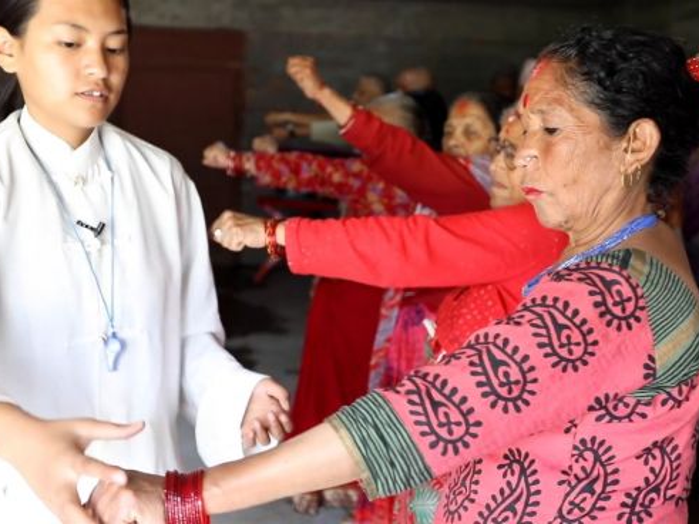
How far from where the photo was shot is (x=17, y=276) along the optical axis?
1.19 metres

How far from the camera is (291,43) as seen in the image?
313 inches

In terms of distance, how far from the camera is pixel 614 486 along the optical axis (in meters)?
1.14

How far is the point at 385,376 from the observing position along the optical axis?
2.84 metres

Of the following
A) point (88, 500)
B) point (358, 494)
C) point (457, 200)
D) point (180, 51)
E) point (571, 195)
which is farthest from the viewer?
point (180, 51)

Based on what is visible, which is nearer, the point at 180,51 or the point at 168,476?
the point at 168,476

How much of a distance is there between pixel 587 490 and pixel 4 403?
2.51 ft

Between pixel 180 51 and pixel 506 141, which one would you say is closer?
pixel 506 141

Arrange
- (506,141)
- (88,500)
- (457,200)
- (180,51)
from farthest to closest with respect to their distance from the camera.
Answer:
(180,51) > (457,200) > (506,141) > (88,500)

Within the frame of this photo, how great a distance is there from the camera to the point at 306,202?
24.2ft

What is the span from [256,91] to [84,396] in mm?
6980

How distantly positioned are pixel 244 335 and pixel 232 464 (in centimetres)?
482

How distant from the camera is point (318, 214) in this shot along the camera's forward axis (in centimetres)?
756

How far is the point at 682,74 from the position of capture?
1223 mm

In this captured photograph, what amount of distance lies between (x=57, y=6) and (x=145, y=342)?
0.53m

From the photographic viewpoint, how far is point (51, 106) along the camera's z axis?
124 centimetres

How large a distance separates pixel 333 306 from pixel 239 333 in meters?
2.79

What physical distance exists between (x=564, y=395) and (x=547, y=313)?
103mm

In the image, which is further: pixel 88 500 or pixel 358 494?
pixel 358 494

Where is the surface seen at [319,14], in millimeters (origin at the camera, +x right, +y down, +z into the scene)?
(-287, -2368, 7937)

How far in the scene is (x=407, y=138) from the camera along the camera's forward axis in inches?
93.9

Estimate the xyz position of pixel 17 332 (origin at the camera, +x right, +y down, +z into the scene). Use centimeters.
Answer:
(-48, 10, 120)

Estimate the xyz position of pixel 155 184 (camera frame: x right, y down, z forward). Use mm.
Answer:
(-331, -133, 1411)
